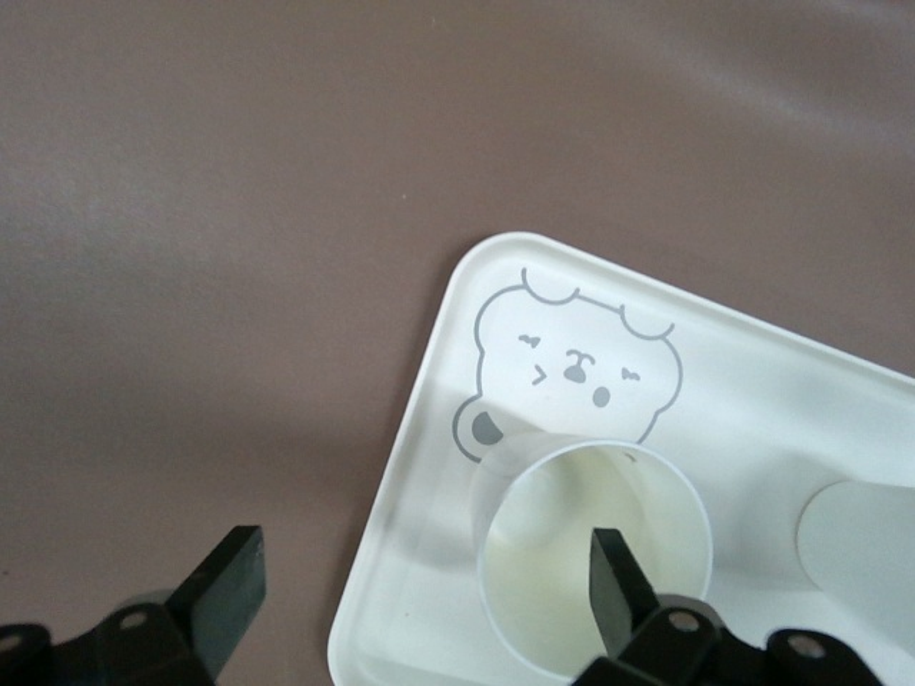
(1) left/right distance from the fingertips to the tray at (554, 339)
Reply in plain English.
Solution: The lateral offset of the tray from the gripper fingertips is 52 mm right.
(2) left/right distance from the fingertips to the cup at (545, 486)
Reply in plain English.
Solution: The lateral offset of the cup at (545, 486) from the gripper fingertips is 48 mm right.
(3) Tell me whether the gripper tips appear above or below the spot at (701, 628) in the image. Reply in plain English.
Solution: The gripper tips appear above the spot at (701, 628) in the image.
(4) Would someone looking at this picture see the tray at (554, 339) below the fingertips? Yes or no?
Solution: No.
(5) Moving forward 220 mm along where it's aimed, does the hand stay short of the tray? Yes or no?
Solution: no
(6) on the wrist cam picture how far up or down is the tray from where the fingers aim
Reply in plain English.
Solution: In the end effector frame, the vertical misalignment between the approach axis and the tray is 59 mm up.
